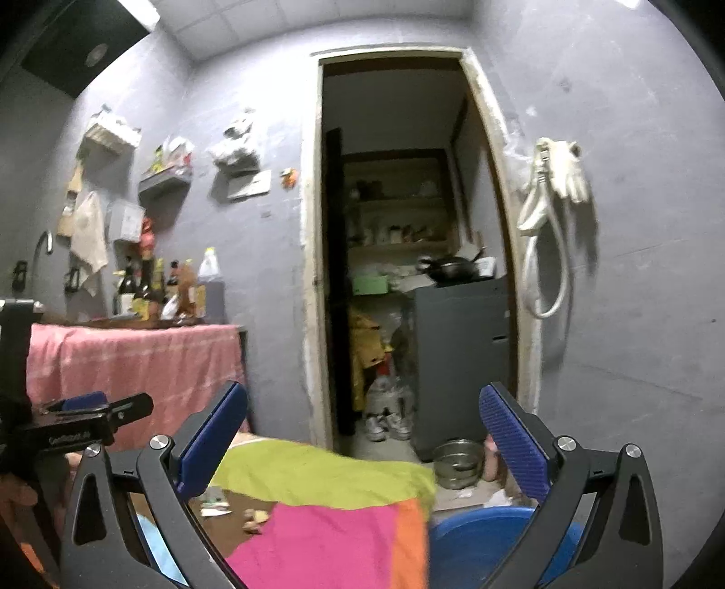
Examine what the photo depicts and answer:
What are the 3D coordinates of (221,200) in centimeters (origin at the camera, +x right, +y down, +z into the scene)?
(-51.4, -37.7, 90.0)

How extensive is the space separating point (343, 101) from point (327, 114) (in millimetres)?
175

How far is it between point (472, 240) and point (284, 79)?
5.053 ft

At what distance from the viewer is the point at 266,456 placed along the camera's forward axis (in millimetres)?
427

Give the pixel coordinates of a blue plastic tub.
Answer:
(480, 539)

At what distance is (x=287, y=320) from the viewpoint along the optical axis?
86.4cm

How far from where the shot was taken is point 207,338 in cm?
64.1

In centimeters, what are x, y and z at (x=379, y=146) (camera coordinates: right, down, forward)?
(16.1, -128.4, 204.3)

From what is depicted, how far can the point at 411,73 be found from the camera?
3.782 feet

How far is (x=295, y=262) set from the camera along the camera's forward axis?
0.869 meters

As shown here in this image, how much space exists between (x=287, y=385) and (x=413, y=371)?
24.91 inches

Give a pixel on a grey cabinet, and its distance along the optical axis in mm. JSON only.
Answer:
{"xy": [461, 357], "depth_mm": 1154}

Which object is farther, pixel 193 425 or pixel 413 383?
pixel 413 383

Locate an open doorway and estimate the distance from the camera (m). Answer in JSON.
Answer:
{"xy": [408, 271], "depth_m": 2.104}

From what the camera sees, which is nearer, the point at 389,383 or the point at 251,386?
the point at 251,386

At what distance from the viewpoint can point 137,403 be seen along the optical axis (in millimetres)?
148

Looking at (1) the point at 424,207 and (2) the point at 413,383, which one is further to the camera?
(1) the point at 424,207

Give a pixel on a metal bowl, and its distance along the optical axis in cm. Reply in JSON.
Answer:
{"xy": [455, 461], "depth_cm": 96.6}

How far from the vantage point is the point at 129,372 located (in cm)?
37.1

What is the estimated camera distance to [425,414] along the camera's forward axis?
115.4cm

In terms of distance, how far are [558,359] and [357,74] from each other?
1649mm

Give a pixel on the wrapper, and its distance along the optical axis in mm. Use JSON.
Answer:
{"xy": [215, 501], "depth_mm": 273}
